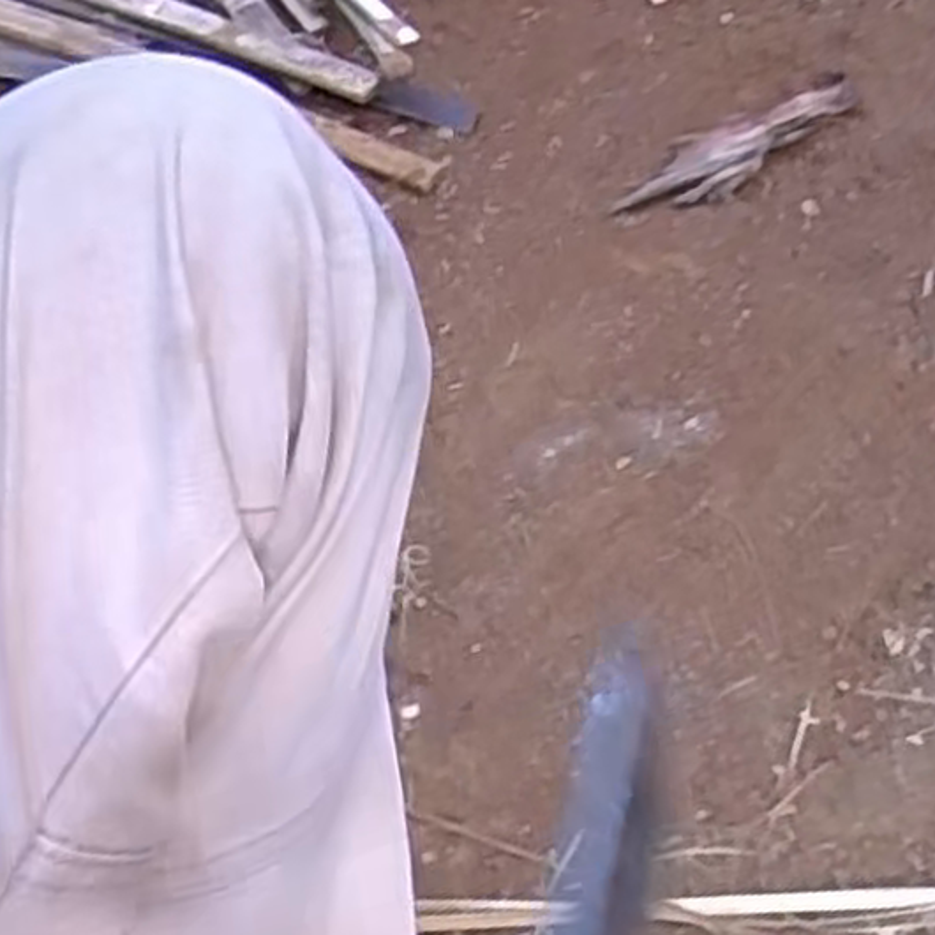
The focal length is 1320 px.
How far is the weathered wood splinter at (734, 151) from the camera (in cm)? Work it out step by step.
Endpoints: (611, 207), (857, 99)
True span ≈ 17.4 cm
Apparent span = sqrt((857 - 611)^2 + (207 - 99)^2) = 269 px
Depth = focal length * true span / apparent span = 1320 * 17.4 / 269 = 85.4 cm
